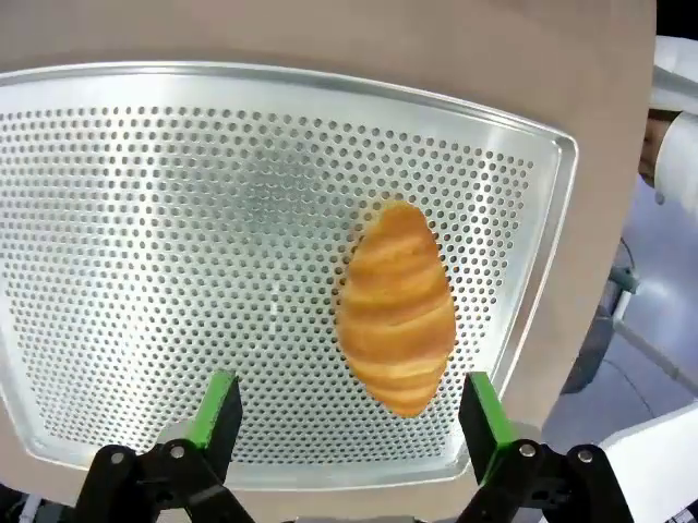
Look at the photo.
### Please determine how far apart pixel (384,233) and pixel (300,326) are. Measure in centimetres. Tell me briefly.
I'd say 8 cm.

### As seen in the photo, which lies farther from the camera: pixel (384,233) or pixel (300,326)? Tell me briefly.
It would be pixel (300,326).

### Between pixel (473,227) and pixel (538,193), how far is it? Measure in centimetres. Tell me briefly.
approx 5 cm

### How far does the camera sit from pixel (370,243)? Measure in centimetres. Tell me briefly.
About 21 cm from the camera.

### What's the z-distance of pixel (239,356) from the camera? Measure in centimetres. Tell me briefly.
Depth: 25 cm.

### What is the depth value of pixel (473,227)? Measure in centimetres. Tell me briefly.
It's roughly 24 cm from the lens.

### How do pixel (460,48) and pixel (538,193) compare, which is closer to the camera? Tell me briefly.
It's pixel (460,48).

